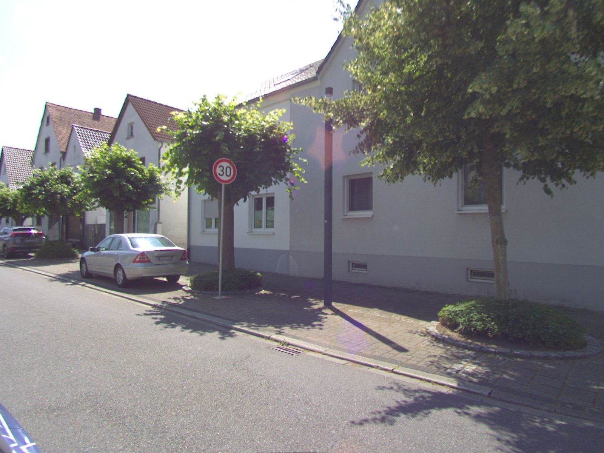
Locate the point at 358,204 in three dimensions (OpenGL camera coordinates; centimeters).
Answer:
(176, 65, -1171)

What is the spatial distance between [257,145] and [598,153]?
21.4 ft

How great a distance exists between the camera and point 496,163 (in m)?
5.79

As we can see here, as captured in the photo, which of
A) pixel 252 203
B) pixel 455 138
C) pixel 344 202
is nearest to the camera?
pixel 455 138

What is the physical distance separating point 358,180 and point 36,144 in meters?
34.0

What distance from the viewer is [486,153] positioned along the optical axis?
601cm

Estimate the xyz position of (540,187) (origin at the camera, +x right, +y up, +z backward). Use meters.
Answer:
(5.06, 0.82, -8.10)

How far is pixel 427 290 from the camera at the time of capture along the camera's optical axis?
9.70 meters

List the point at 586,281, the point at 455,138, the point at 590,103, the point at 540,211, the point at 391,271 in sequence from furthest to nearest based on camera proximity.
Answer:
the point at 391,271 > the point at 540,211 > the point at 586,281 > the point at 455,138 > the point at 590,103

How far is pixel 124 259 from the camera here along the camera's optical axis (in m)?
9.84

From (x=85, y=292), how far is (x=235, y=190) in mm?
4455

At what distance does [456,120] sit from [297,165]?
221 inches

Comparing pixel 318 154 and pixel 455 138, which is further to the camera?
pixel 318 154

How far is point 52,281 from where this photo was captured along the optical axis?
11.3 meters

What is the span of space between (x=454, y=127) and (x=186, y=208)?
18214mm

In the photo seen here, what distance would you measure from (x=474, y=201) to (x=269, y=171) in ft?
16.9

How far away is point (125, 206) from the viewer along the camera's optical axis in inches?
568

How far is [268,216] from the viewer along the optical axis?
1416 centimetres

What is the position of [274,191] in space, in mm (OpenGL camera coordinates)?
(-1001, 1214, -13627)

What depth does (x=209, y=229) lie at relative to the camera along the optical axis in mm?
16639

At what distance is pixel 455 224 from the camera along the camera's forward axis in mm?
9295

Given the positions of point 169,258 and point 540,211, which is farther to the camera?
point 169,258
